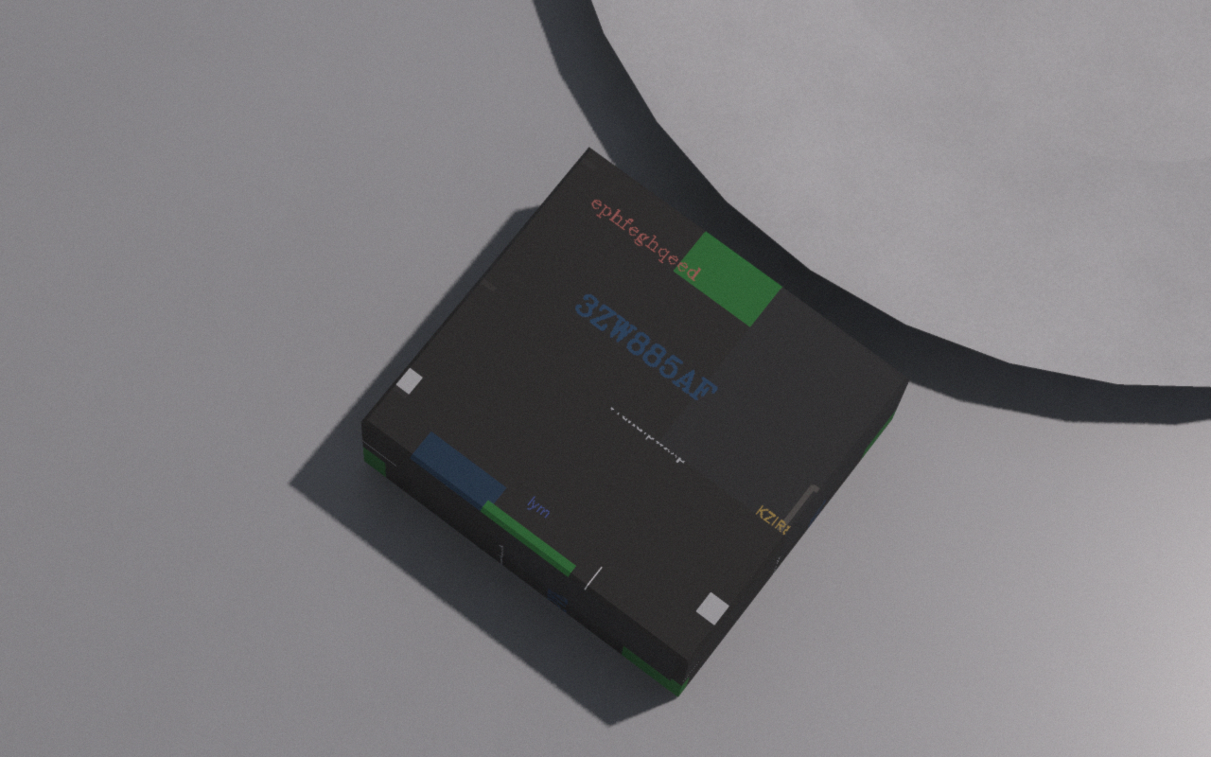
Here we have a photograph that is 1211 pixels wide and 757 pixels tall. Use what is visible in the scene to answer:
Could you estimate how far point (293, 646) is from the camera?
62.9 cm

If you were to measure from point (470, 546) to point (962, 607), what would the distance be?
0.10 m

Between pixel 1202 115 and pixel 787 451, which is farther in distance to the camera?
pixel 1202 115

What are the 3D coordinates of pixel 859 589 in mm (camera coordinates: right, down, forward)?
(50, 41, 638)

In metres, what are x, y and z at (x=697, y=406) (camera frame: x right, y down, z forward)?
(0.017, 0.005, 0.619)

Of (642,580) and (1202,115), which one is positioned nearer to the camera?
(642,580)

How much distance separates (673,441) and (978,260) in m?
0.08

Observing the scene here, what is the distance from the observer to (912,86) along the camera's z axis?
66.6cm

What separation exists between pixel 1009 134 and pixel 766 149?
0.05 m

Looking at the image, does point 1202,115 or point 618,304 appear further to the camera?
point 1202,115

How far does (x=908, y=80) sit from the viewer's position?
666 millimetres

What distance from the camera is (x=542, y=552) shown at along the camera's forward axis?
60.9cm

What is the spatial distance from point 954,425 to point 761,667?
63 millimetres

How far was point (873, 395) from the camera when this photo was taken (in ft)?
2.04

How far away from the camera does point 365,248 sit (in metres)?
0.66

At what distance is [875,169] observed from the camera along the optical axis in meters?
0.65

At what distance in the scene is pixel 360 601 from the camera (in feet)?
2.08

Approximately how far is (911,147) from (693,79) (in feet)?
0.15

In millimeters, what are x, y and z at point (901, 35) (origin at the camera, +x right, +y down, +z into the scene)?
(61, -70, 670)

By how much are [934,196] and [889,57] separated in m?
0.03

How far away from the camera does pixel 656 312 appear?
62.4 cm
